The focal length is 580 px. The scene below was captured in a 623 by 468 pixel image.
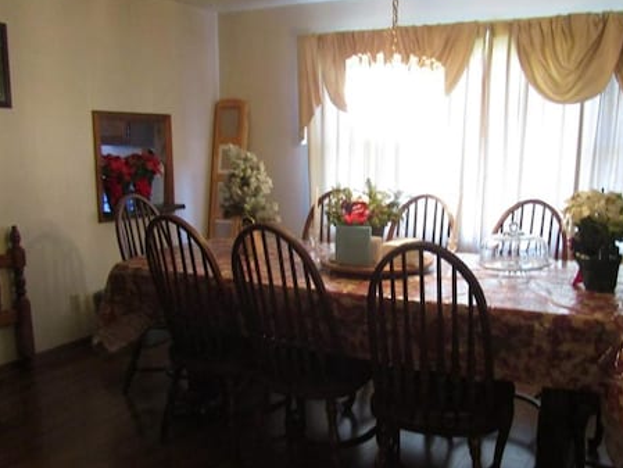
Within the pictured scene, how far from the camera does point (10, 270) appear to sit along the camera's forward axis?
3542 millimetres

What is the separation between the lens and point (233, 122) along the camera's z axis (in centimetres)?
480

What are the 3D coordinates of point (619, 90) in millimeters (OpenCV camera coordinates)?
(1839, -854, 3381)

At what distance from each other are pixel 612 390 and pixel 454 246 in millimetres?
1521

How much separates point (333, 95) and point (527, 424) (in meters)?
2.61

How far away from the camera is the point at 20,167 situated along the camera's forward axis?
3.56 metres

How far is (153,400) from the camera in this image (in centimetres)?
313

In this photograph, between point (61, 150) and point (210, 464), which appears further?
point (61, 150)

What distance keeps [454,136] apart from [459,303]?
216 centimetres

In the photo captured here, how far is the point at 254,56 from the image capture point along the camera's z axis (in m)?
4.73

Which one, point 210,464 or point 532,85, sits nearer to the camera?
point 210,464

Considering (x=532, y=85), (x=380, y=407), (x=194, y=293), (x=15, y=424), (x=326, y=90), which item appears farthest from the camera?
(x=326, y=90)

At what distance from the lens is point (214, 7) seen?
4.63 meters

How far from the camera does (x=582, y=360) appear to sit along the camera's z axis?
70.4 inches

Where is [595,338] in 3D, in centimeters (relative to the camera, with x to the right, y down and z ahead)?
(89, 33, 176)

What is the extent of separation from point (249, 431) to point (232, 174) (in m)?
1.22

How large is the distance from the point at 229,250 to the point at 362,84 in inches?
42.7

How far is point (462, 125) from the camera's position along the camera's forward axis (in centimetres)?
386

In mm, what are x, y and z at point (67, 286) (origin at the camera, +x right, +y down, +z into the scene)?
(-1573, 344, 3890)

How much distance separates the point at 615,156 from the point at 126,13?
10.9 ft

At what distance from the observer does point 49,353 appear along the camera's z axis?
12.4 feet

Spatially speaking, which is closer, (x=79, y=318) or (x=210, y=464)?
(x=210, y=464)

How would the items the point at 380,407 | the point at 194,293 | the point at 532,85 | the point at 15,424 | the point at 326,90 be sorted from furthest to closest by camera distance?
the point at 326,90, the point at 532,85, the point at 15,424, the point at 194,293, the point at 380,407
